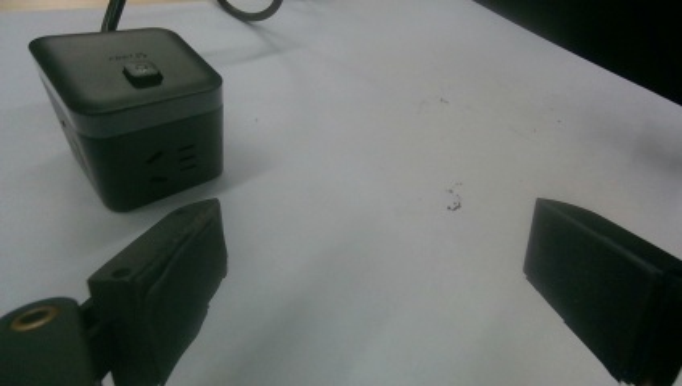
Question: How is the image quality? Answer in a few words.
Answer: Dim, slightly soft and grainy.

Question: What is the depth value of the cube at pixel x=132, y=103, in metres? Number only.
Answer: 0.132

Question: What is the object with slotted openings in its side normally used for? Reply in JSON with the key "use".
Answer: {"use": "plugging in electrical devices to give them power"}

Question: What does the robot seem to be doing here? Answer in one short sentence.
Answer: The open gripper seems to be getting ready to pick something up from the white surface.

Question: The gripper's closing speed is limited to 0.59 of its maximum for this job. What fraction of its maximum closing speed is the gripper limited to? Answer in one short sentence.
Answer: The gripper is limited to 0.59 of its maximum closing speed.

